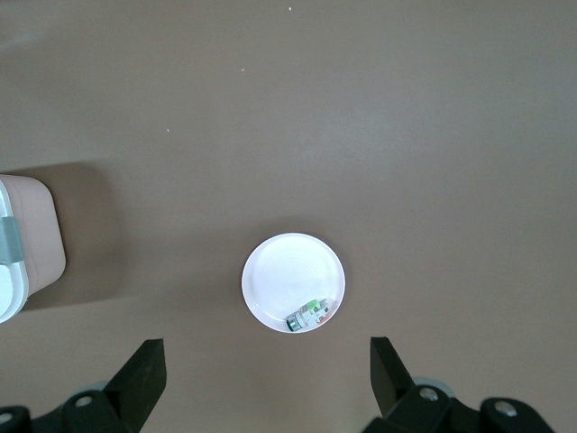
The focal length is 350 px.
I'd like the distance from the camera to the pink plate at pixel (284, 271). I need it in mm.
633 millimetres

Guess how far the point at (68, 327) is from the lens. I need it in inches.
25.7 inches

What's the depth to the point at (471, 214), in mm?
622 millimetres

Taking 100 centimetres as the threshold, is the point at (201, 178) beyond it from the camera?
No

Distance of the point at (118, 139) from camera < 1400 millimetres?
Yes

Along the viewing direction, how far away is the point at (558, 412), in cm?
66.4 centimetres

